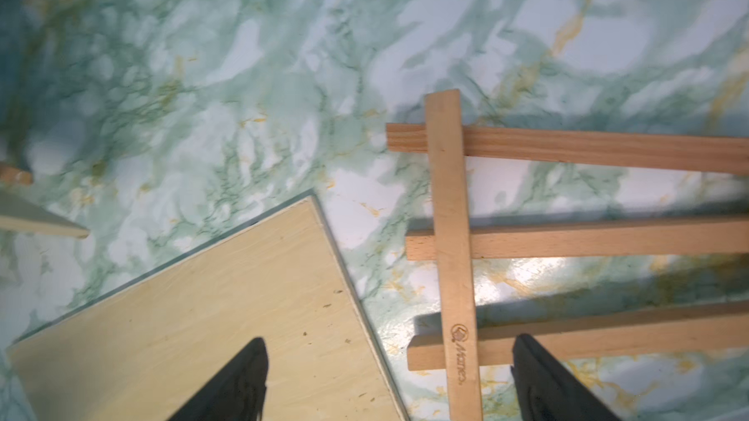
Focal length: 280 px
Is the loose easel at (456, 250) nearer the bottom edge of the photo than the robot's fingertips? no
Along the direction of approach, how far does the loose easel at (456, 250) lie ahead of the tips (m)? 0.08 metres
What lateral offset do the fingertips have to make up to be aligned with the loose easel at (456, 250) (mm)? 44 millimetres to the right
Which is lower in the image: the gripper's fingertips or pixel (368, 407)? pixel (368, 407)
